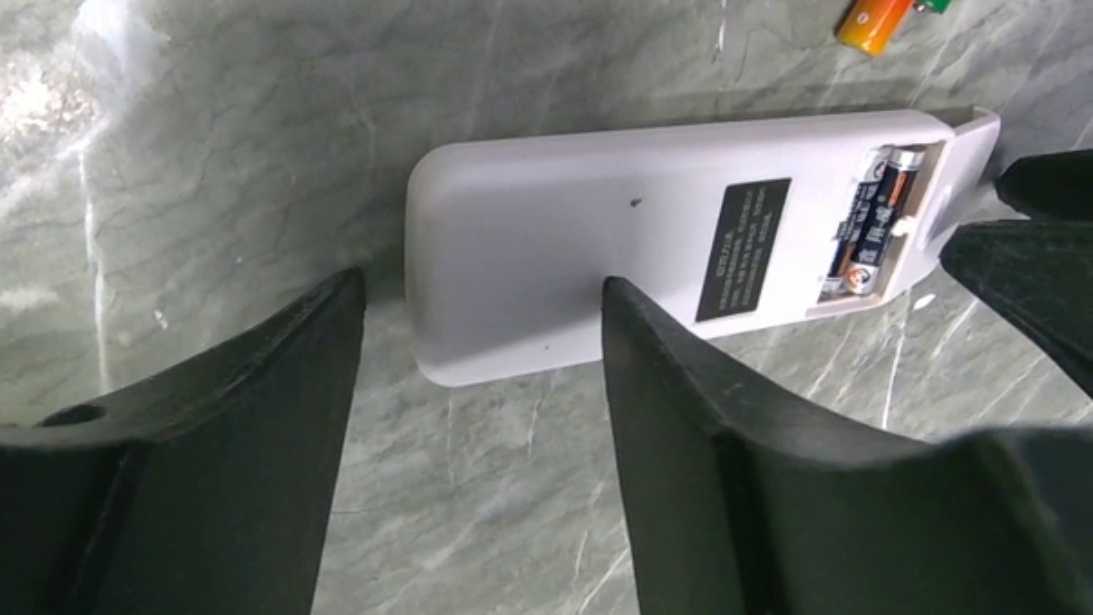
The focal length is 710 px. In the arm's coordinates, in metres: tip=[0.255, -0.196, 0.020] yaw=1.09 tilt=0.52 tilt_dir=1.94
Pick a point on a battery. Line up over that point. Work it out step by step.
Battery: at (905, 160)
Where the gripper would land: (482, 290)
Offset right in the picture ~ 0.105 m
Offset up in the picture ~ 0.017 m
Picture right, in the arm's axes = (cos(yaw), sin(yaw)) = (cos(1.09), sin(1.09)) = (0.462, 0.887)
Picture up, in the arm's axes = (-sin(yaw), cos(yaw)) = (-0.887, 0.462)
Move = offset right * picture right + offset up * picture up = 0.105 * (0.462, 0.887) + 0.017 * (-0.887, 0.462) = (0.033, 0.101) m
Goal = tip + move = (0.255, -0.196) + (0.033, 0.101) = (0.288, -0.095) m
Length of the move = sqrt(0.033**2 + 0.101**2) = 0.106 m
Lined up to begin with (within 0.02 m)? 0.106 >= 0.02, so no
